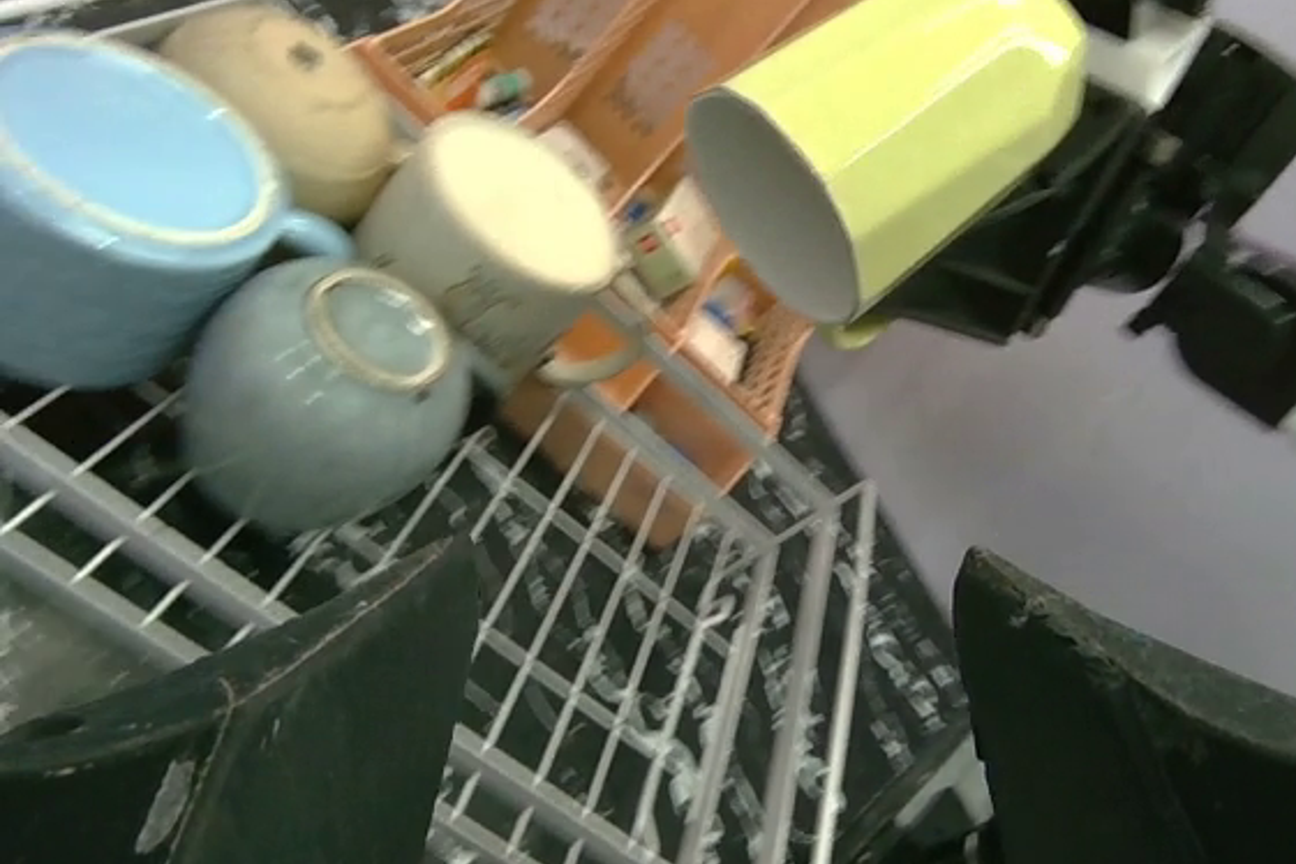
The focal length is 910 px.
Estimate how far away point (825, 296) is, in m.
0.29
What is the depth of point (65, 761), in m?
0.06
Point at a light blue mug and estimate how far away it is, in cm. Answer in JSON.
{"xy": [142, 190], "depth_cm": 29.1}
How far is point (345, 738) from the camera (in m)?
0.10
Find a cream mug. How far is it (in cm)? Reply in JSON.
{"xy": [486, 222], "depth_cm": 36.7}
